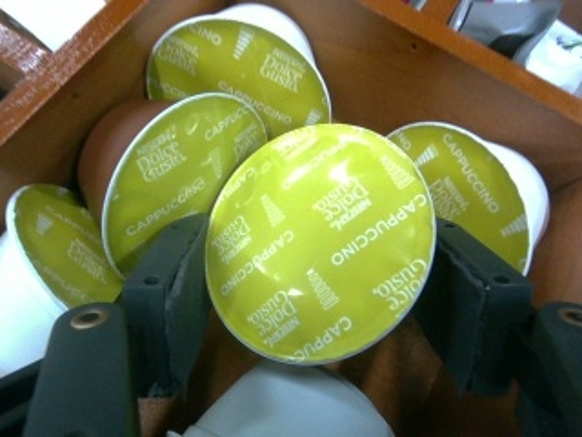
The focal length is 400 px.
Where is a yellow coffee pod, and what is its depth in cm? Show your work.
Pixel: (321, 235)
Edges: (208, 243), (433, 243)
Span in pixels = 433 - 208 = 225 px
Physical span: about 4.5 cm
Distance from the camera = focal length * physical span / span in pixels = 400 * 4.5 / 225 = 8.0 cm
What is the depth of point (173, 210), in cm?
8.3
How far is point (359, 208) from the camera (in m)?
0.07
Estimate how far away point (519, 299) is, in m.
0.06
